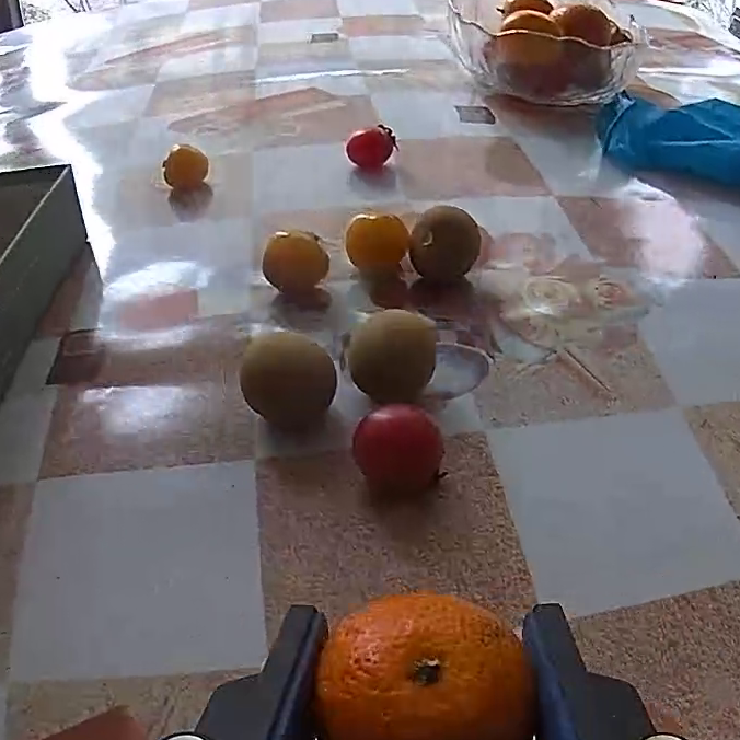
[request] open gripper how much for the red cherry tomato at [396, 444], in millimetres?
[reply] 23 mm
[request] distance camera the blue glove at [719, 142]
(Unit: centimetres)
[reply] 29.9 cm
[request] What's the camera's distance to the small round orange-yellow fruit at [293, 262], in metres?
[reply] 0.218 m
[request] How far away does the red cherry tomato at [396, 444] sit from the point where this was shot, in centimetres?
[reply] 16.7 cm
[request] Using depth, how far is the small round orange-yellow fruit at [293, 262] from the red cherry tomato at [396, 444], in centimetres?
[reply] 8.8 cm
